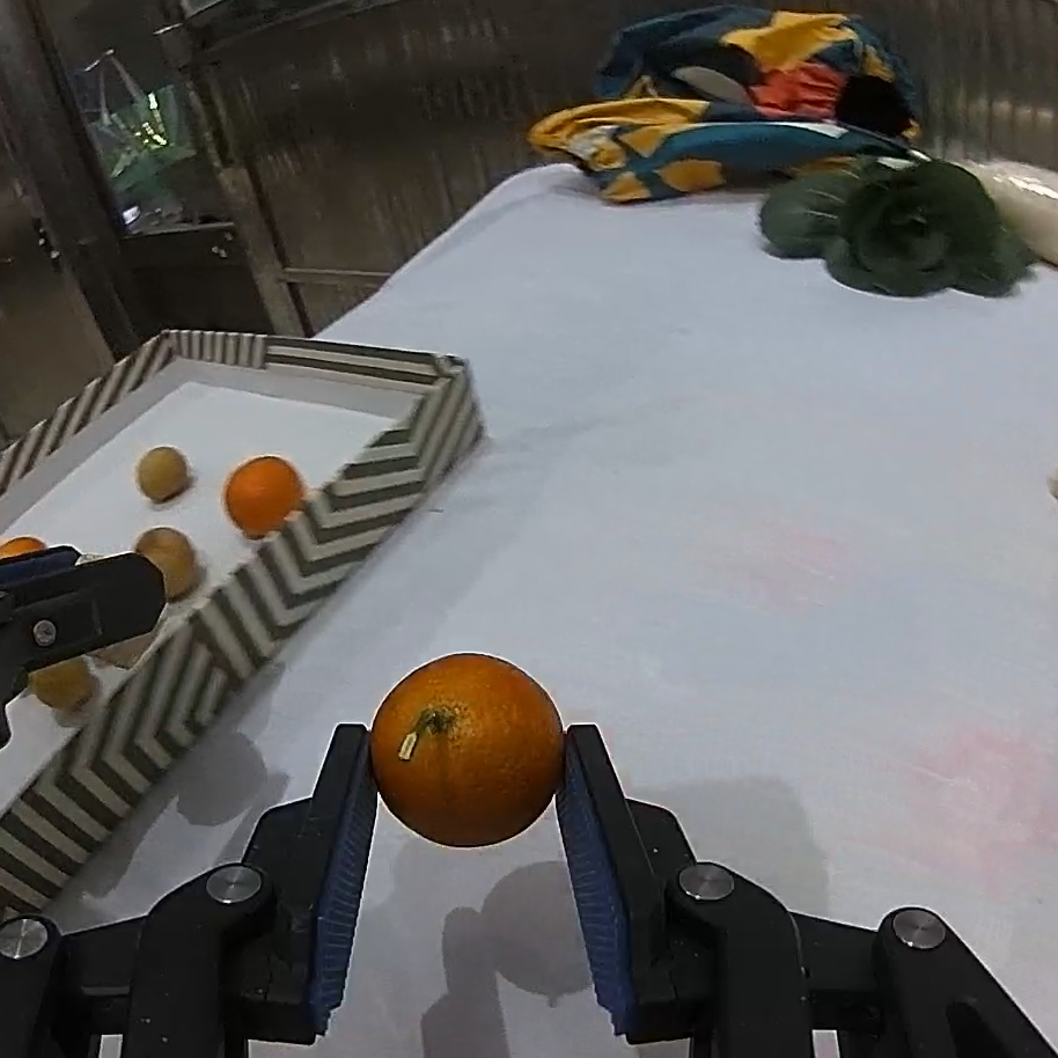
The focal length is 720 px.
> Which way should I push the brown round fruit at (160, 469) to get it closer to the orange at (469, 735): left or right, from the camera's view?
Right
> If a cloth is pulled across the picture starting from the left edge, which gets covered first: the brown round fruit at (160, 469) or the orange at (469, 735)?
The brown round fruit
